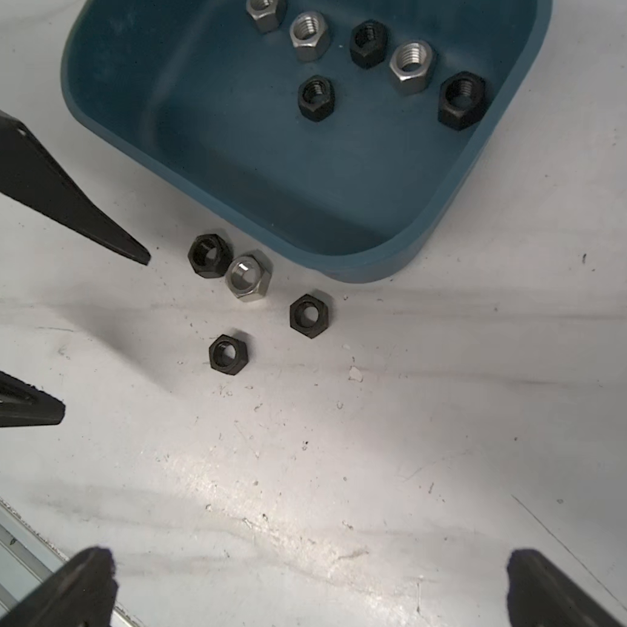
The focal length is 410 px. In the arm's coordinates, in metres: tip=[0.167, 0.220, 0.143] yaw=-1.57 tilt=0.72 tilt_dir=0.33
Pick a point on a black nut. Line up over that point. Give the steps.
Black nut: pixel (464, 90)
Going straight down, the gripper lands at: (379, 494)
Error right in the picture ≈ 0.055 m
Error up in the picture ≈ 0.208 m
Picture right, in the arm's axes = (cos(yaw), sin(yaw)) = (cos(-1.57), sin(-1.57)) = (0.001, -1.000)
Picture up, in the arm's axes = (-sin(yaw), cos(yaw)) = (1.000, 0.001)
Move = error right · picture right + error up · picture up = 0.055 · (0.001, -1.000) + 0.208 · (1.000, 0.001) = (0.208, -0.055) m
New position = tip + move = (0.167, 0.220) + (0.208, -0.055) = (0.375, 0.165) m
Distance to move = √(0.208² + (-0.055)²) = 0.215 m
Lined up before the move (within 0.02 m)? 0.215 ≥ 0.02, so no
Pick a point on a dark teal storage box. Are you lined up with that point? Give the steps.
Dark teal storage box: pixel (339, 189)
Going straight down, the gripper lands at: (379, 494)
Error right in the picture ≈ -0.020 m
Error up in the picture ≈ 0.167 m
Picture right, in the arm's axes = (cos(yaw), sin(yaw)) = (cos(-1.57), sin(-1.57)) = (0.001, -1.000)
Picture up, in the arm's axes = (-sin(yaw), cos(yaw)) = (1.000, 0.001)
Move = error right · picture right + error up · picture up = -0.020 · (0.001, -1.000) + 0.167 · (1.000, 0.001) = (0.167, 0.020) m
New position = tip + move = (0.167, 0.220) + (0.167, 0.020) = (0.334, 0.240) m
Distance to move = √(0.167² + 0.020²) = 0.168 m
Lined up (within 0.02 m)? 0.168 ≥ 0.02, so no
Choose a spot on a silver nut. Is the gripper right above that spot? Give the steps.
Silver nut: pixel (307, 29)
Going straight down, the gripper lands at: (379, 494)
Error right in the picture ≈ -0.039 m
Error up in the picture ≈ 0.274 m
Picture right, in the arm's axes = (cos(yaw), sin(yaw)) = (cos(-1.57), sin(-1.57)) = (0.001, -1.000)
Picture up, in the arm's axes = (-sin(yaw), cos(yaw)) = (1.000, 0.001)
Move = error right · picture right + error up · picture up = -0.039 · (0.001, -1.000) + 0.274 · (1.000, 0.001) = (0.274, 0.039) m
New position = tip + move = (0.167, 0.220) + (0.274, 0.039) = (0.441, 0.259) m
Distance to move = √(0.274² + 0.039²) = 0.277 m
Lined up (within 0.02 m)? 0.277 ≥ 0.02, so no
